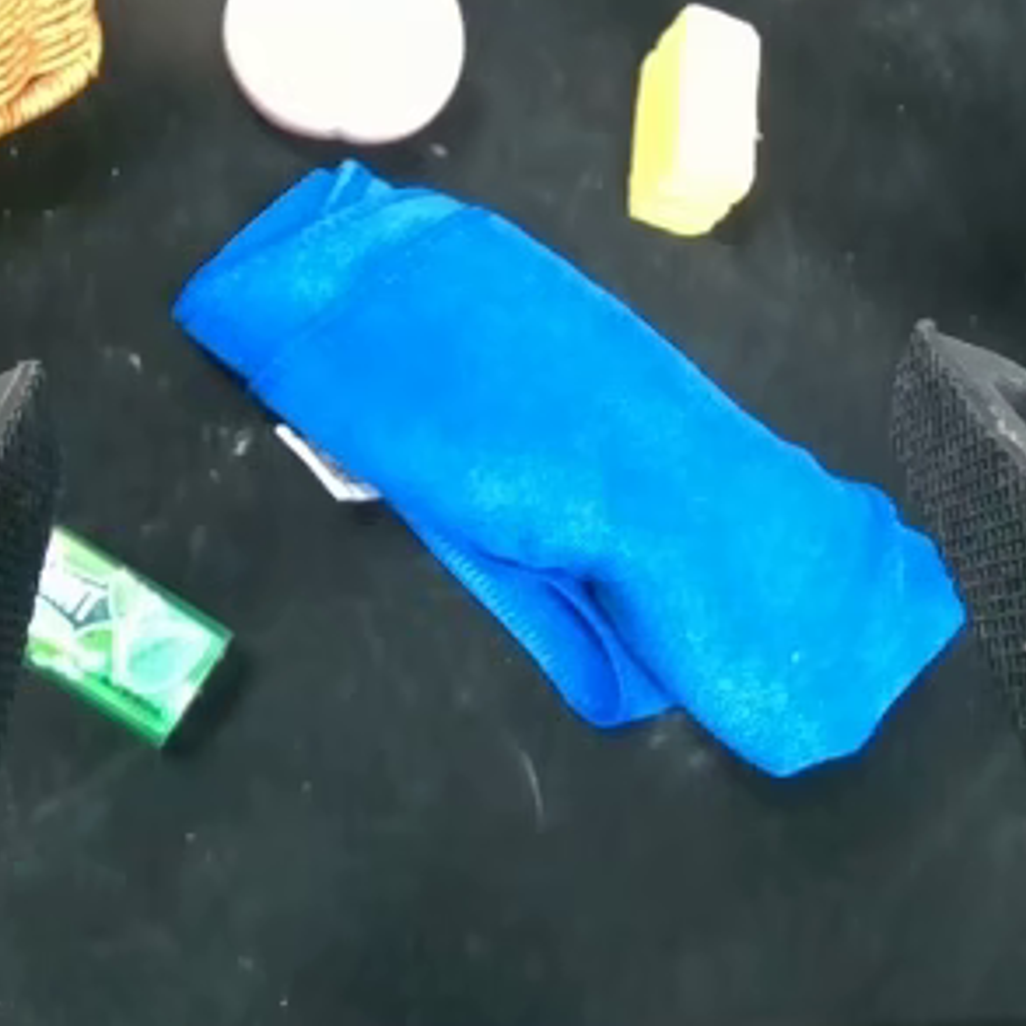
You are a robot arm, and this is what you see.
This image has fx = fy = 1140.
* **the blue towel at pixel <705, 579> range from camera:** 26.1 centimeters
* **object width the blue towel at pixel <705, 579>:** 8.2 centimeters
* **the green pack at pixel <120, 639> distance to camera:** 25.7 centimeters
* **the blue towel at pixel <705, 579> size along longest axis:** 19.8 centimeters
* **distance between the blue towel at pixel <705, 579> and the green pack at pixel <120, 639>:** 13.5 centimeters
